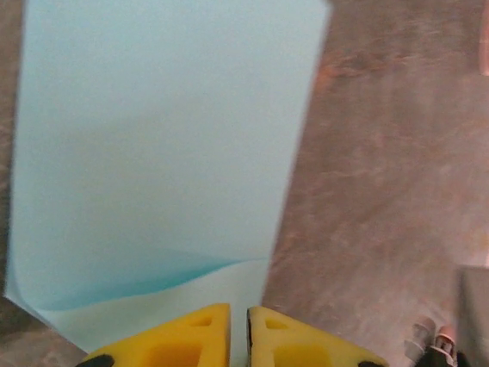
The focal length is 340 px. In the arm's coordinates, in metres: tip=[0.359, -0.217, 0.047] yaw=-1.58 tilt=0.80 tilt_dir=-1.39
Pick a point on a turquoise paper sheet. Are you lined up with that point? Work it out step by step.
Turquoise paper sheet: pixel (161, 104)
Going straight down, the gripper lands at: (173, 282)
Offset right in the image ≈ 0.001 m
Offset up in the image ≈ 0.058 m
Image right, in the arm's axes = (cos(yaw), sin(yaw)) = (cos(-1.58), sin(-1.58)) = (-0.009, -1.000)
Image up, in the arm's axes = (-sin(yaw), cos(yaw)) = (1.000, -0.009)
Move = offset right × image right + offset up × image up = 0.001 × (-0.009, -1.000) + 0.058 × (1.000, -0.009) = (0.058, -0.002) m
New position = tip + move = (0.359, -0.217) + (0.058, -0.002) = (0.417, -0.219) m
Distance to move = √(0.058² + (-0.002)²) = 0.058 m
Lined up (within 0.02 m)? 0.058 ≥ 0.02, so no
